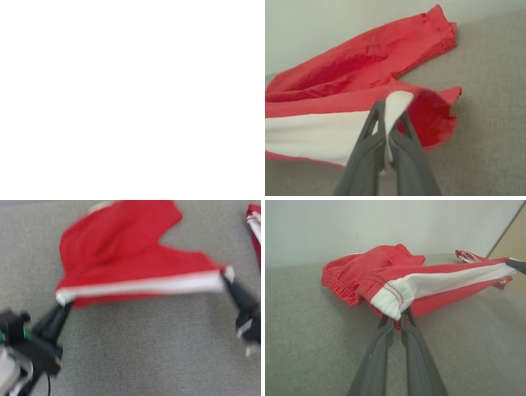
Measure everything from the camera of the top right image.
Query: What's the range from the camera to point (x=513, y=177)? No need to be exact.
Result: About 0.16 meters
Query: What's the range from the camera to point (x=274, y=22)? No need to be exact.
Result: About 0.64 meters
Query: Does point (x=472, y=36) appear deeper in the image than point (x=282, y=4)? (Y/N)
Result: N
Query: Need depth of point (x=446, y=36) from the camera. No need to be exact.
Result: About 0.32 meters
Query: For this image, is point (x=519, y=159) less than 0.1 meters away from the camera? (Y/N)
Result: N
